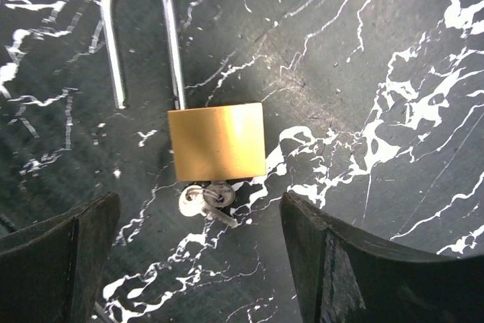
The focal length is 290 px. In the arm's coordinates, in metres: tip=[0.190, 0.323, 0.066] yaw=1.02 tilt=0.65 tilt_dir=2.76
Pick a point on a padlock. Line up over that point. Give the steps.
Padlock: pixel (216, 134)
Where the gripper would land: (206, 180)
Gap right in the picture ≈ 0.006 m
Gap up in the picture ≈ 0.029 m
Picture right, in the arm's axes = (cos(yaw), sin(yaw)) = (cos(1.02), sin(1.02)) = (0.523, 0.852)
Picture up, in the arm's axes = (-sin(yaw), cos(yaw)) = (-0.852, 0.523)
Move = gap right × picture right + gap up × picture up = 0.006 × (0.523, 0.852) + 0.029 × (-0.852, 0.523) = (-0.022, 0.020) m
New position = tip + move = (0.190, 0.323) + (-0.022, 0.020) = (0.168, 0.343) m
Distance to move = √((-0.022)² + 0.020²) = 0.030 m
Lined up already (within 0.02 m)? 0.030 ≥ 0.02, so no
